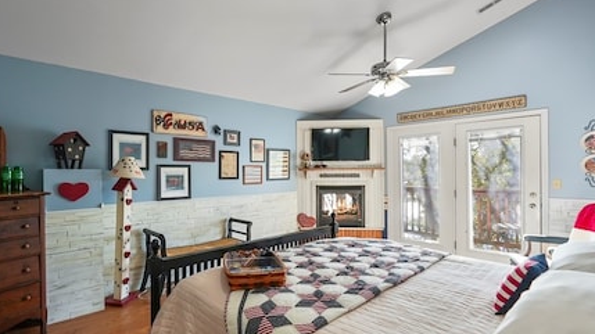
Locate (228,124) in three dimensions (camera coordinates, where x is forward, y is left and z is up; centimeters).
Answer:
(415, 97, 57)

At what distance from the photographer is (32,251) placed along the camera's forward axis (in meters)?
2.16

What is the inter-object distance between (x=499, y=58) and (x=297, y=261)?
3636 mm

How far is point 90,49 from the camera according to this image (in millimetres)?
2616

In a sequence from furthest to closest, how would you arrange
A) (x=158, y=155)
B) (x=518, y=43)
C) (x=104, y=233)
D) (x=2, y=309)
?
(x=518, y=43), (x=158, y=155), (x=104, y=233), (x=2, y=309)

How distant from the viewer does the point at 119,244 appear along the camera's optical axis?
2.90 m

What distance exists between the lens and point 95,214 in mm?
2774

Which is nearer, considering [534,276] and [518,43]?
[534,276]

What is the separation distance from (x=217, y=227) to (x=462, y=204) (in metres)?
3.14

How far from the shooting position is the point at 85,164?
284 centimetres

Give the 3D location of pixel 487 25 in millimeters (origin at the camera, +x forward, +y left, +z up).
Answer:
(4197, -2188, 1675)

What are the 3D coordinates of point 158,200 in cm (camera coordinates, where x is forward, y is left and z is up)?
(339, 159, -38)

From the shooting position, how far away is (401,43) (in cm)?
397

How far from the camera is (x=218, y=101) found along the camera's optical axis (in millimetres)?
4028

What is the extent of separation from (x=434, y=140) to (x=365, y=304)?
3535 mm

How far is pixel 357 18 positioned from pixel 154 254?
112 inches

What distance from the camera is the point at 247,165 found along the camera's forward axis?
14.5 ft

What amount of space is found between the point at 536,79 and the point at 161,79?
4140 millimetres

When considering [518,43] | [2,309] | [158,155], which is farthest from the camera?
[518,43]

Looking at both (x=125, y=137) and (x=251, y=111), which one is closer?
(x=125, y=137)

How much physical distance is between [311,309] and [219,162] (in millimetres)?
2917

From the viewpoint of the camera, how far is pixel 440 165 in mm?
4555

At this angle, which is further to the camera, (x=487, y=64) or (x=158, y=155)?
(x=487, y=64)
